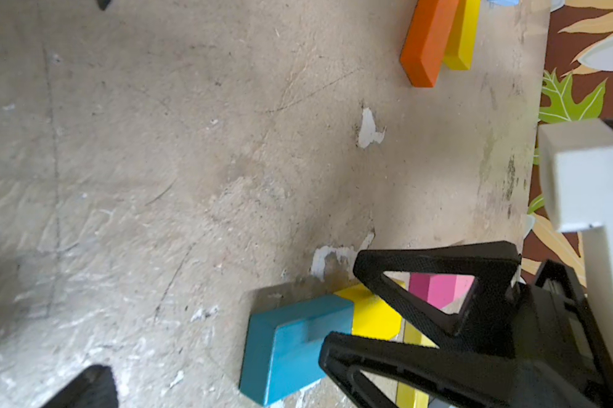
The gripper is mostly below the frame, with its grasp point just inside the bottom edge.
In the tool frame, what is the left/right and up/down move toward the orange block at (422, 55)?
right: 6.0 cm / up: 2.6 cm

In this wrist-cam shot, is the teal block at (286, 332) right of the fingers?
no

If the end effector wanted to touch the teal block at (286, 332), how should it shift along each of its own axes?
left: 1.4 cm / down: 4.5 cm / forward: 5.5 cm

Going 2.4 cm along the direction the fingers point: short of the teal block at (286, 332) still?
yes

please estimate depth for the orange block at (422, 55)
24.7 cm

